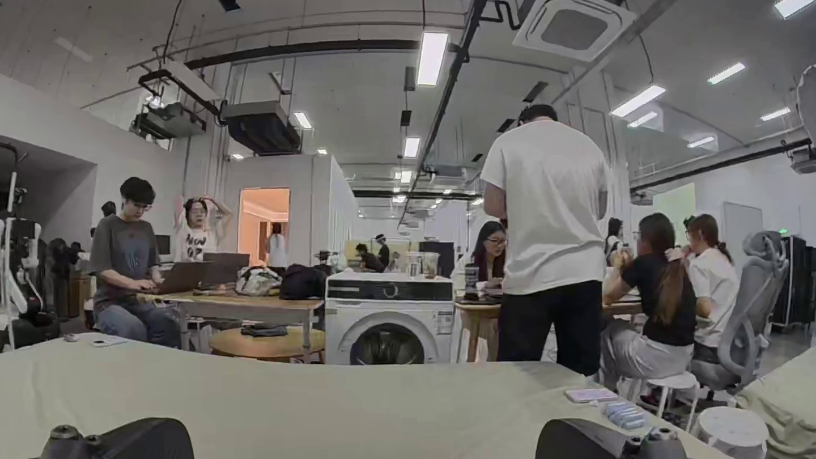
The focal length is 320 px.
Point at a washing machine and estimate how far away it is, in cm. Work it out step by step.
Location: (380, 317)
Endpoints: (325, 318), (453, 318)
Size in pixels = 453 - 325 = 128 px
True size: about 58.9 cm
Depth = focal length * true size / size in pixels = 320 * 58.9 / 128 = 147.2 cm
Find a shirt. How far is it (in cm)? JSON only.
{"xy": [550, 169], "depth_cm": 103.9}
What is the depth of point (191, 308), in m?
1.509
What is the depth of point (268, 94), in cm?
700.5
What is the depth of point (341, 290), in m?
1.466
